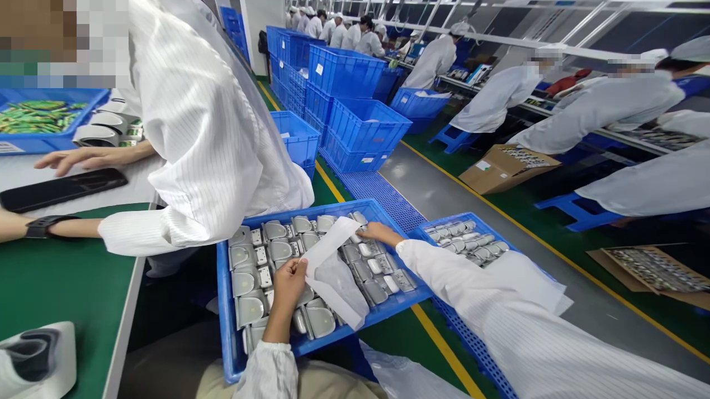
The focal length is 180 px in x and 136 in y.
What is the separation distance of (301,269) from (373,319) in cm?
21.2

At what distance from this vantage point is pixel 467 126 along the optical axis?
8.129ft

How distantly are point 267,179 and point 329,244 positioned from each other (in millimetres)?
275

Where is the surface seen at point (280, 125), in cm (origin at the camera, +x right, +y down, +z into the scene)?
(-51.9, -68.5, 116.8)

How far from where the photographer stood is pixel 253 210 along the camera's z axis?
0.495 meters

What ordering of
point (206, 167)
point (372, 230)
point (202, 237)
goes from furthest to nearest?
point (372, 230)
point (202, 237)
point (206, 167)

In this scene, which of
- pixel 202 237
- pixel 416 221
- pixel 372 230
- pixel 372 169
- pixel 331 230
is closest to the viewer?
pixel 202 237

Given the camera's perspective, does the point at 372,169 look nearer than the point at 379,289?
No

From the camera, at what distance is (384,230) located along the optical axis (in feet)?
1.897

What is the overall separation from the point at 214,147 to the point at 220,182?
0.059 meters

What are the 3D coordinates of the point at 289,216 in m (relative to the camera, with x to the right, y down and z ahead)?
(-0.217, 0.074, 0.555)

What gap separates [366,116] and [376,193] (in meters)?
0.918

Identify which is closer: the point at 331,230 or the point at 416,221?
the point at 331,230

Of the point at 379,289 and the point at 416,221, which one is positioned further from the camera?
the point at 416,221

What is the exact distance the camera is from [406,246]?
18.70 inches

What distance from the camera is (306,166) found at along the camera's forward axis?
44.70 inches

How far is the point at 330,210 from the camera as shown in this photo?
625 millimetres

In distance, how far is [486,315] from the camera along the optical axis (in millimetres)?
284

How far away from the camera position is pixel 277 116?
1.109 meters

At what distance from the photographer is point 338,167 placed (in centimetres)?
158.6

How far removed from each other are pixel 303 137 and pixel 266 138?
0.732 m

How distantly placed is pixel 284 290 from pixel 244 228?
0.271m

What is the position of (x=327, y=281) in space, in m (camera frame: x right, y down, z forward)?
(-0.067, 0.265, 0.415)
